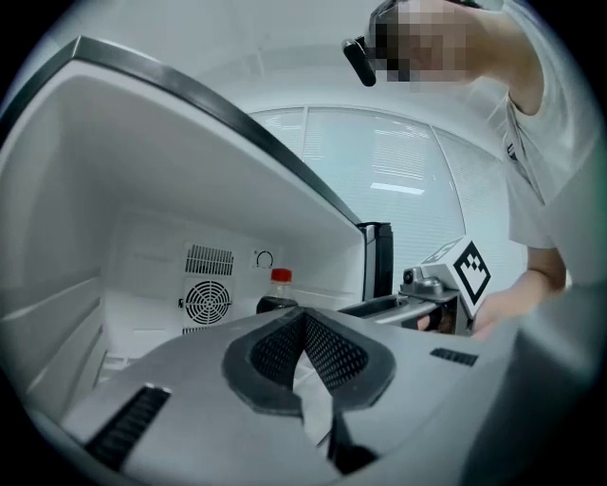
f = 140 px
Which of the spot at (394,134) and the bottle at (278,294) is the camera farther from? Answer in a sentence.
The spot at (394,134) lies farther out.

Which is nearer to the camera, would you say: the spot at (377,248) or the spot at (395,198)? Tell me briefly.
The spot at (377,248), I think.

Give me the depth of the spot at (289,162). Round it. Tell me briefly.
11 centimetres or so.

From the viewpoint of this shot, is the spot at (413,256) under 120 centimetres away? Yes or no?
Yes

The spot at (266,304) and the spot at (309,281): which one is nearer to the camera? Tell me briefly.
Should be the spot at (266,304).

